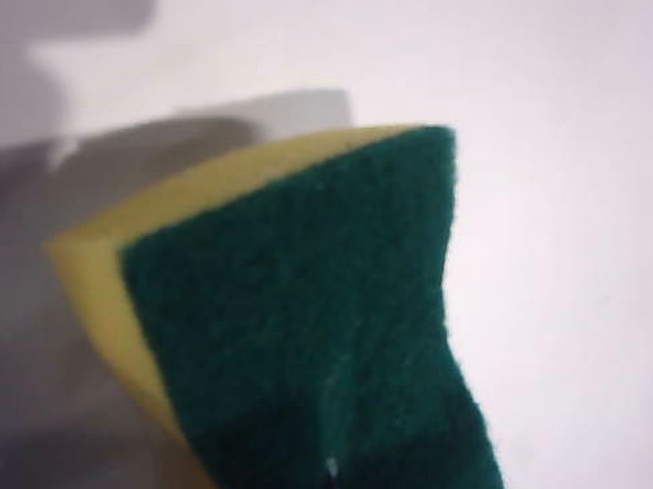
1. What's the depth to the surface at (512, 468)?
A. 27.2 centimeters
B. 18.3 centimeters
B
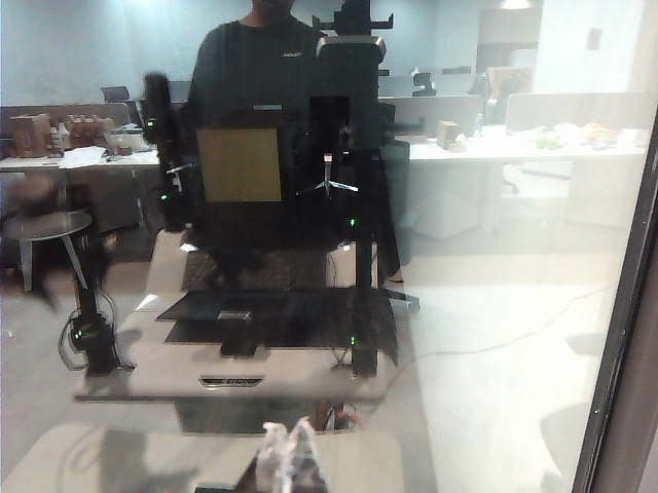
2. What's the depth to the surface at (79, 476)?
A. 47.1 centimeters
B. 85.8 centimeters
B
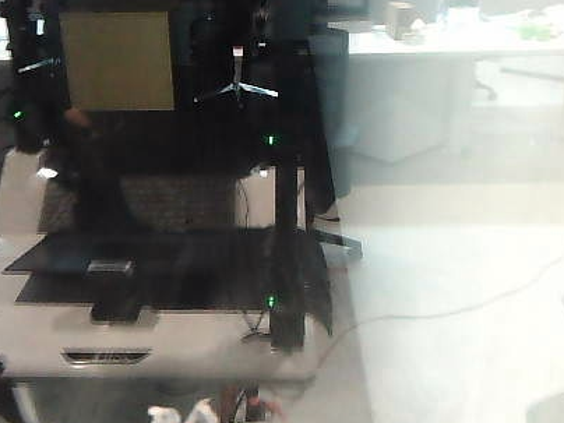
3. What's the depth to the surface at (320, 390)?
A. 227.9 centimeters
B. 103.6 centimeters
B
